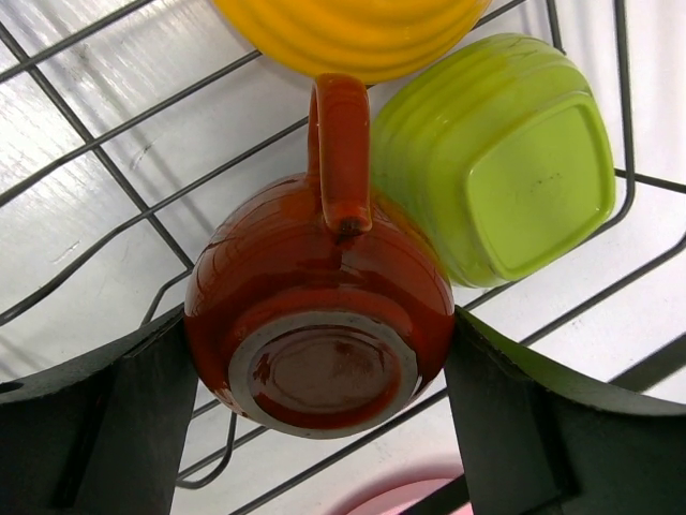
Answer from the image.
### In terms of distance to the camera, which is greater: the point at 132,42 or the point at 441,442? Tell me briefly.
That would be the point at 441,442.

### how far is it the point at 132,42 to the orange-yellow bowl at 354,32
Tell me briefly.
They're about 8.4 centimetres apart.

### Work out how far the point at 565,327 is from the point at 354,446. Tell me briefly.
Just about 17.4 centimetres.

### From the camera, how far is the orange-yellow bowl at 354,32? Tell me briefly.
Somewhere near 14.0 centimetres.

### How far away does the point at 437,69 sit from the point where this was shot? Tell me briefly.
Roughly 16.6 centimetres.

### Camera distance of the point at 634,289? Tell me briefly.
30.5 centimetres from the camera.

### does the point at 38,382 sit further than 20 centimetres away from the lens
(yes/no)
No.

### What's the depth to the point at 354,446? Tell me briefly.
29.0 centimetres.

